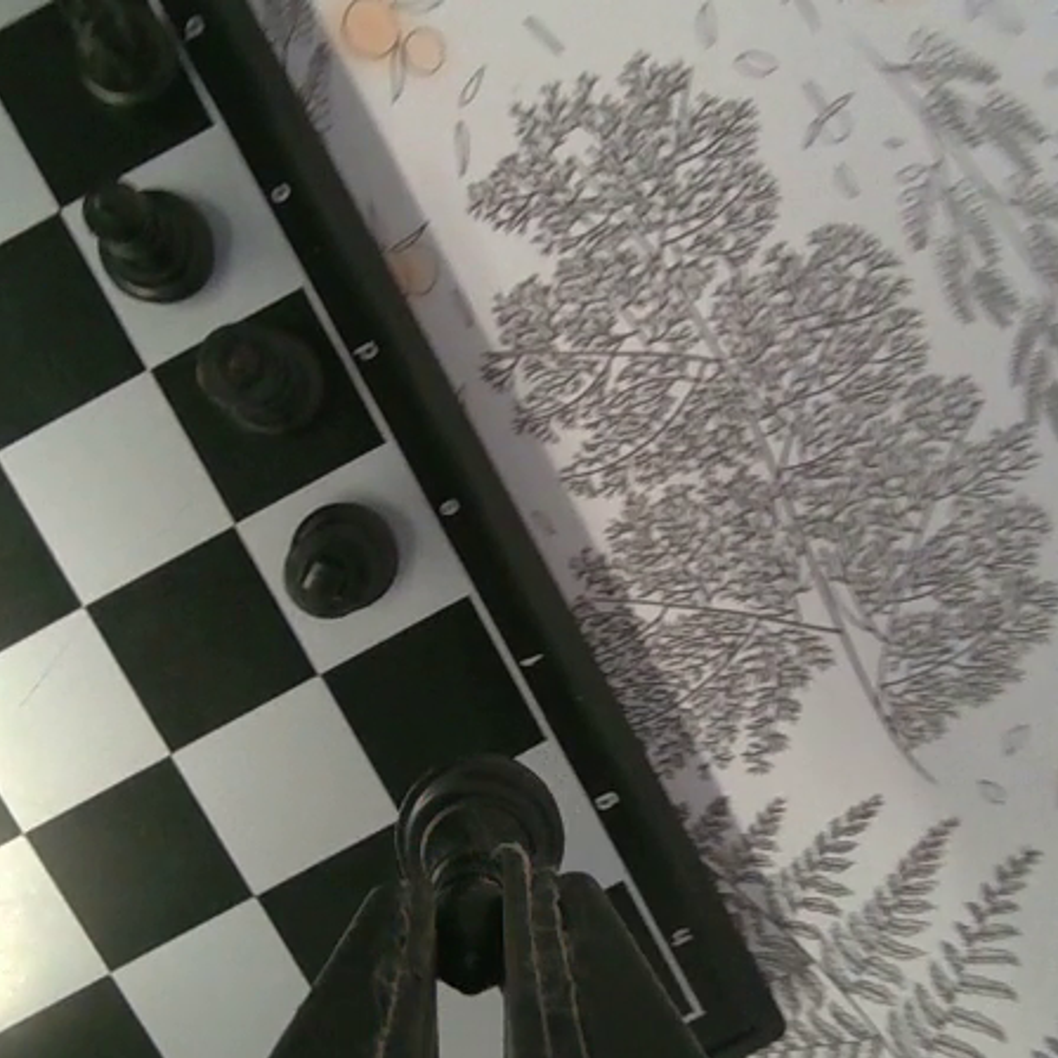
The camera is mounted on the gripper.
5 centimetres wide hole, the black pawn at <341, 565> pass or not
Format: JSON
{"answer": true}
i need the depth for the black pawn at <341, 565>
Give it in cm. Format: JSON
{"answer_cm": 17.6}
